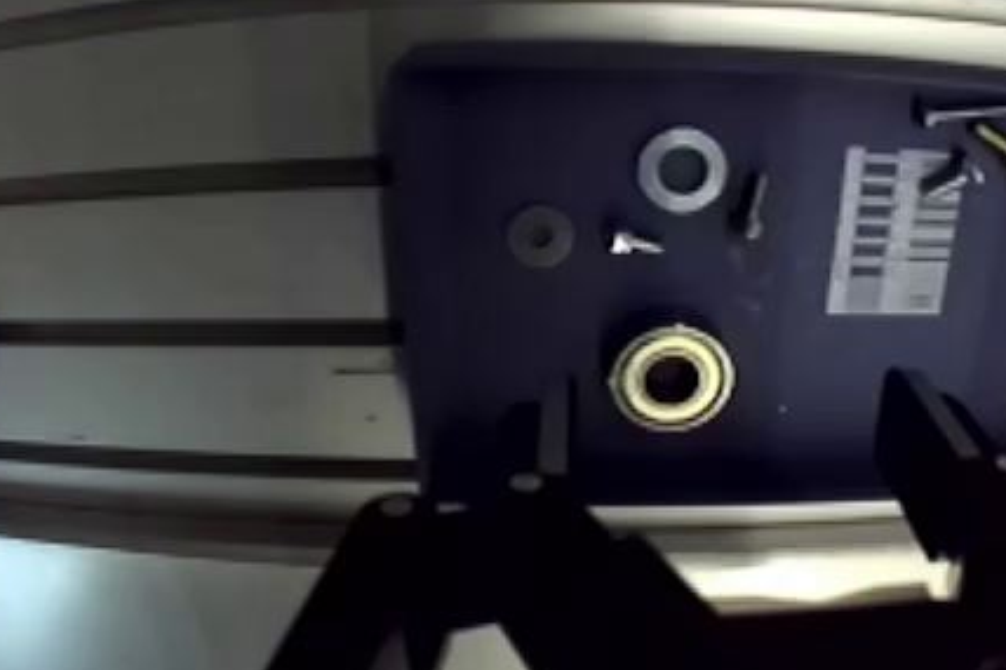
Disregarding distance from the camera, which is smaller: the dark tray at (522,121) or the washer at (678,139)? Answer: washer
Pretend the robot grabs the dark tray at (522,121) and brings it to the washer. Does the gripper carry it left or right in the frame? Answer: right
